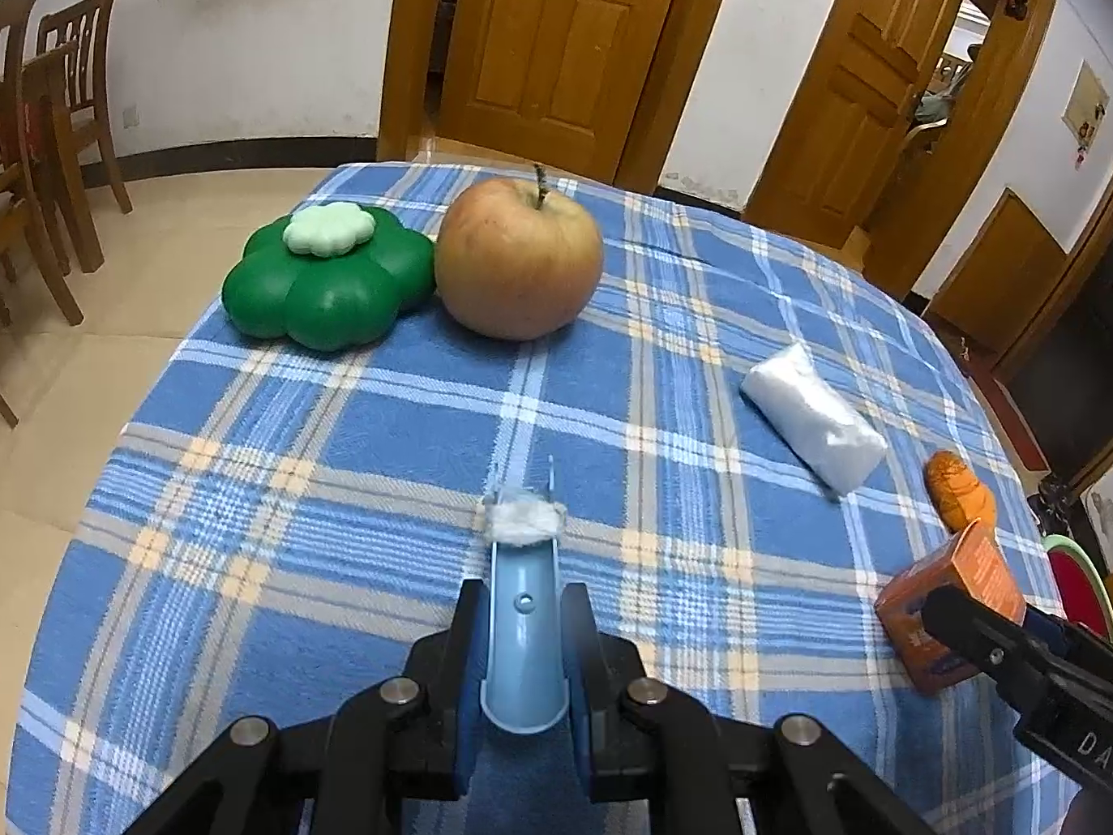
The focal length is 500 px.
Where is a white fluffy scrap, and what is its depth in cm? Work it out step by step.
Position in the image: (525, 519)
Endpoints: (485, 517), (563, 520)
Apparent size = sqrt((563 - 485)**2 + (520 - 517)**2) = 78 px
Actual size ~ 2.1 cm
Depth = focal length * actual size / apparent size = 500 * 2.1 / 78 = 13.5 cm
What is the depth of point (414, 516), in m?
0.148
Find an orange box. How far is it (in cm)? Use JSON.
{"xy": [903, 603], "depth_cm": 14.6}
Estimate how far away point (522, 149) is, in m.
1.711
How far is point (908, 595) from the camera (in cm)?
14.3
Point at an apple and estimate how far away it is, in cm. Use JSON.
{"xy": [520, 255], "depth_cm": 16.4}
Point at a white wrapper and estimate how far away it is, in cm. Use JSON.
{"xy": [809, 413], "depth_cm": 18.9}
